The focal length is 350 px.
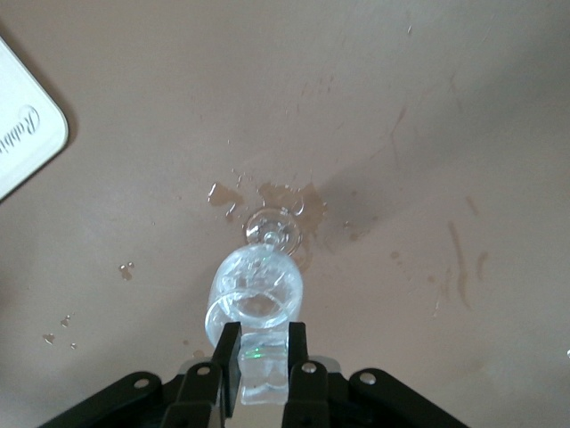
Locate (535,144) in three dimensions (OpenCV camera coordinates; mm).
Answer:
(280, -79, 384)

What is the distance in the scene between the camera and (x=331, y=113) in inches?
15.21

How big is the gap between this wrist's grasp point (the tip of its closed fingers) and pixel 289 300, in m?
0.121

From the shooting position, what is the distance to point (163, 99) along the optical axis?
15.39 inches

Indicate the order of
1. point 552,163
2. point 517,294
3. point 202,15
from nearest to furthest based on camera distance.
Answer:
point 202,15 → point 552,163 → point 517,294

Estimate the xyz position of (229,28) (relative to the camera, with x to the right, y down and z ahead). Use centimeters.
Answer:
(-6.2, -20.0, 36.6)

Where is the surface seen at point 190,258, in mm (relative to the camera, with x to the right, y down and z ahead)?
(-126, 55, 448)

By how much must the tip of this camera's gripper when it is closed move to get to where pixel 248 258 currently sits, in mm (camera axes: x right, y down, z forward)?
(-22, -23, 130)

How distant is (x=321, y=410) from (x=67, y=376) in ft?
1.904

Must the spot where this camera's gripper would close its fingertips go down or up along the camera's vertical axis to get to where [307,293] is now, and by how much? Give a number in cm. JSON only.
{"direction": "down", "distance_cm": 4.3}

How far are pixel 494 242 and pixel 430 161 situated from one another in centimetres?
13.3

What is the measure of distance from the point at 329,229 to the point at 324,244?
0.82 inches

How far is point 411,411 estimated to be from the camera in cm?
9.3

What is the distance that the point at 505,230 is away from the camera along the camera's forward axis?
0.414 m

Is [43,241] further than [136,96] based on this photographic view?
Yes

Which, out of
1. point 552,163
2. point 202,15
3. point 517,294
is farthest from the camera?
point 517,294

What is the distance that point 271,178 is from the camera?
41.1cm

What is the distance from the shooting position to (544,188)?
1.303 feet

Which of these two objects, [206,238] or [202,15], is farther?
[206,238]

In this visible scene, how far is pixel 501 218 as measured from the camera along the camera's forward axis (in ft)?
1.347

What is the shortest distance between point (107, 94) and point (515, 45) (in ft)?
1.469

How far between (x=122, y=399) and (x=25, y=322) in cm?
52.0

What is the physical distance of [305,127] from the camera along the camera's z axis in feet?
1.287

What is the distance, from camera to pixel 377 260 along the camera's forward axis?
0.435m

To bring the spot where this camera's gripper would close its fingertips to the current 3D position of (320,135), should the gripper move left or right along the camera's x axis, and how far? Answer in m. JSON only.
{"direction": "right", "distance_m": 0.049}

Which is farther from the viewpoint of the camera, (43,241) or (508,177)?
(43,241)

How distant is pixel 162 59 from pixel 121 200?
0.176 meters
